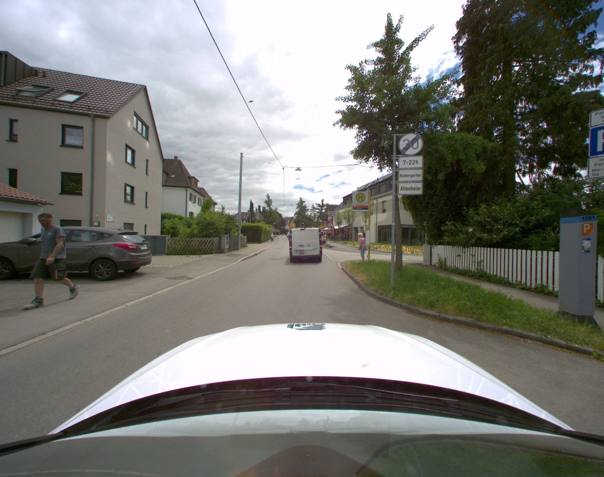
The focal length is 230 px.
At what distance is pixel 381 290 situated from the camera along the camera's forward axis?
576 cm

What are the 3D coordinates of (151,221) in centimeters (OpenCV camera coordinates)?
(-1366, -150, 2118)

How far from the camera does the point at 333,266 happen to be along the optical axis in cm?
1113

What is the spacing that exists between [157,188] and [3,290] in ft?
61.7

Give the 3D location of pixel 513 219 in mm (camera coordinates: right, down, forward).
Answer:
(6734, -604, 7413)

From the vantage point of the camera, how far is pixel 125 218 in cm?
1672

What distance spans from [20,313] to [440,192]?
14310 millimetres

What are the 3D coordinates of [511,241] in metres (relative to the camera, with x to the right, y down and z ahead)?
(6.74, 0.08, 7.51)

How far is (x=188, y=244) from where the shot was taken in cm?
1588

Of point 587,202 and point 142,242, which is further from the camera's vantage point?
point 142,242

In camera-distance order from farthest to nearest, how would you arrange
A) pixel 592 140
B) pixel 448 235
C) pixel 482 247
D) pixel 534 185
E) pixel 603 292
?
pixel 448 235
pixel 482 247
pixel 534 185
pixel 603 292
pixel 592 140

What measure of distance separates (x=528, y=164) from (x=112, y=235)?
14.6 meters

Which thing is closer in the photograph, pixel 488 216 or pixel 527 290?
pixel 527 290

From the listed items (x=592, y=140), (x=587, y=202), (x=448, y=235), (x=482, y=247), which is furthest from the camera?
(x=448, y=235)

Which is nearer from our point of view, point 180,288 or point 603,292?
point 603,292

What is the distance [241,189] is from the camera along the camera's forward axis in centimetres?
2077

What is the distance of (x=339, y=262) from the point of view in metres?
12.7

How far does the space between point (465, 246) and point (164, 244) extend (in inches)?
643

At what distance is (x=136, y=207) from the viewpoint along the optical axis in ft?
59.9

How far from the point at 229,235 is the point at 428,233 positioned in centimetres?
1422

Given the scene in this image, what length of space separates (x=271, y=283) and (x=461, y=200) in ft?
32.3

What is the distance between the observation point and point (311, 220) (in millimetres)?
78923

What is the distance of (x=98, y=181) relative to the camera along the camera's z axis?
1410cm
